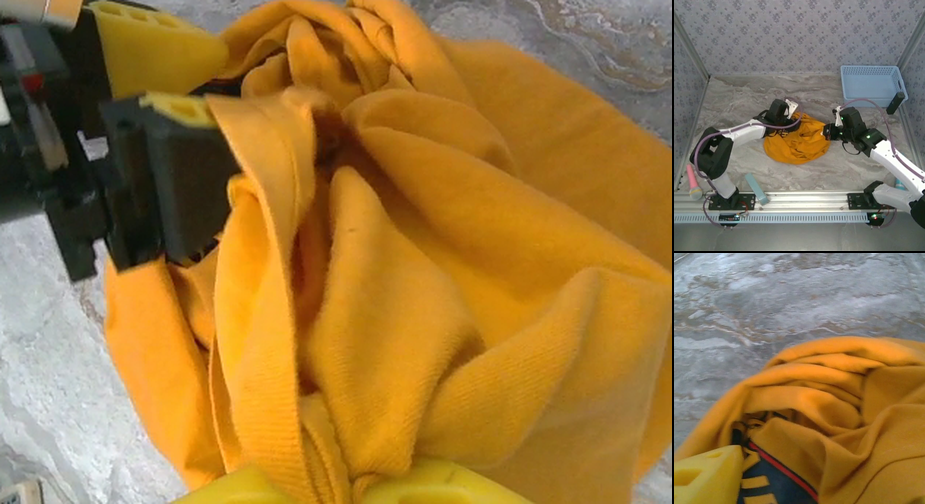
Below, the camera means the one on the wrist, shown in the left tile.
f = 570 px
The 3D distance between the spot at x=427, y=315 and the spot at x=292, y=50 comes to 193 millimetres.
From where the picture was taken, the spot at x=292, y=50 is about 254 millimetres away.
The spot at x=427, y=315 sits 93 millimetres from the camera.
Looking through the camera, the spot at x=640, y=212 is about 222 millimetres away.
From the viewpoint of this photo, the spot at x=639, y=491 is 220 millimetres away.
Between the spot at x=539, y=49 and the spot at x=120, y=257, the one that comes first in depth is the spot at x=120, y=257.
